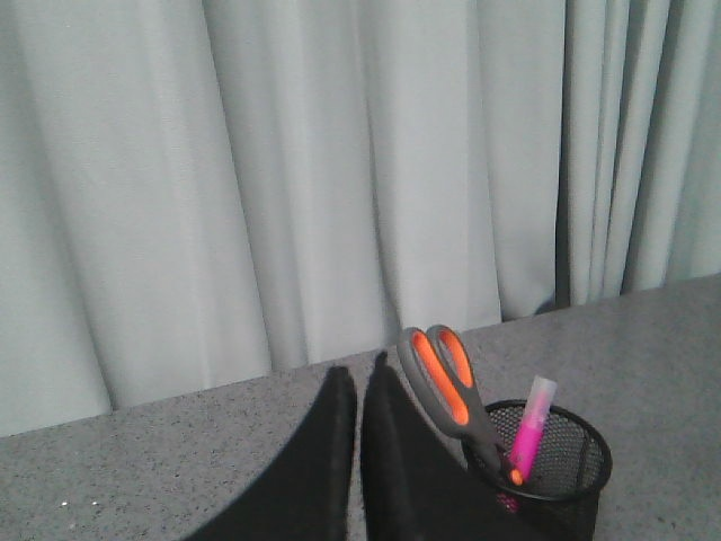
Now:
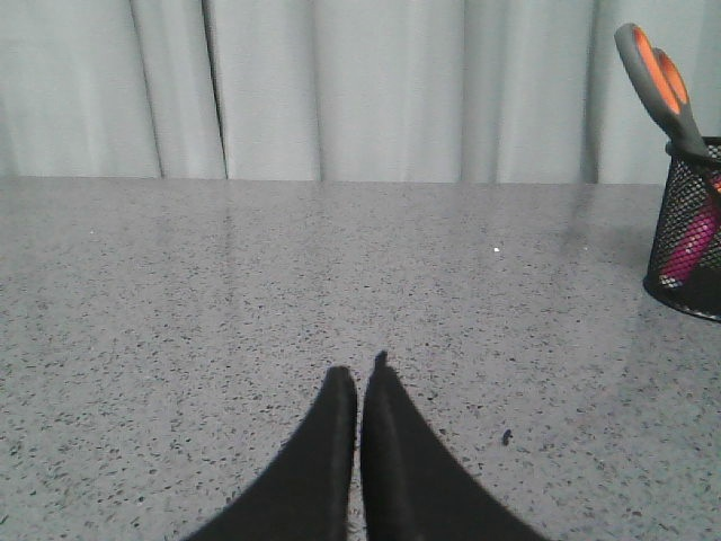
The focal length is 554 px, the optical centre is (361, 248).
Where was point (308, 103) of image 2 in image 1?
[76, 325]
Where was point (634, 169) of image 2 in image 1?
[431, 318]
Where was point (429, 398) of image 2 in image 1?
out of view
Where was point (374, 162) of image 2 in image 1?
[171, 362]
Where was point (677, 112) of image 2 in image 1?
[466, 419]
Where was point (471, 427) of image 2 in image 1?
out of view
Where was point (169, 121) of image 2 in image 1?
out of view
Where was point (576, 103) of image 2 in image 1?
[370, 271]
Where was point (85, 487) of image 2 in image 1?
out of view
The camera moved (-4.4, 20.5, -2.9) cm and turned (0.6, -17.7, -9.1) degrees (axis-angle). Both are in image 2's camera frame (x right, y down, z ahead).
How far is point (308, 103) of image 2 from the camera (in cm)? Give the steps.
Match in image 1: (76, 325)
Lens distortion: small
With the camera's turn undone = (76, 325) rotated by (-0.6, 17.7, 9.1) degrees = (259, 294)
Shift in y = 294 − 103 = 191 px
Pixels from centre = 294 − 248 = 46 px
Depth = (focal length × move down − pixels from centre × move ahead) / shift = (554 × 20.5 − 46 × (-2.9)) / 191 = (11357 − (-133.4)) / 191 = 11490.4 / 191 = 60.2 cm
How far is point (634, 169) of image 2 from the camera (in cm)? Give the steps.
Match in image 1: (431, 318)
Lens distortion: small
With the camera's turn undone = (431, 318) rotated by (-0.6, 17.7, 9.1) degrees = (603, 356)
Shift in y = 356 − 169 = 187 px
Pixels from centre = 356 − 248 = 108 px
Depth = (focal length × move down − pixels from centre × move ahead) / shift = (554 × 20.5 − 108 × (-2.9)) / 187 = (11357 − (-313.2)) / 187 = 11670.2 / 187 = 62.4 cm
